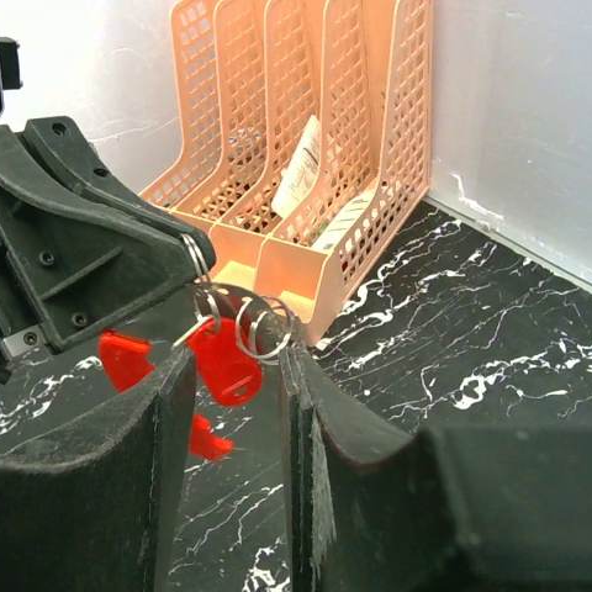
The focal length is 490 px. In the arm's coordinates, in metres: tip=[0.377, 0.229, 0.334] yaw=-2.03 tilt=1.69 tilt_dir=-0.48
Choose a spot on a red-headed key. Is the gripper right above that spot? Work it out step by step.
Red-headed key: pixel (232, 375)
Going straight down, the gripper lands: below the picture
Gap right in the picture: about -0.009 m
Gap up in the picture: about 0.017 m
Picture right, in the arm's axes = (cos(yaw), sin(yaw)) = (cos(-2.03), sin(-2.03)) = (-0.443, -0.896)
Picture up, in the arm's axes = (-sin(yaw), cos(yaw)) = (0.896, -0.443)
Move = gap right * picture right + gap up * picture up = -0.009 * (-0.443, -0.896) + 0.017 * (0.896, -0.443) = (0.019, 0.001) m
Goal = tip + move = (0.377, 0.229) + (0.019, 0.001) = (0.396, 0.230) m
Distance to move = sqrt(0.019^2 + 0.001^2) = 0.019 m
Lined up (within 0.02 m)? 0.019 < 0.02, so yes
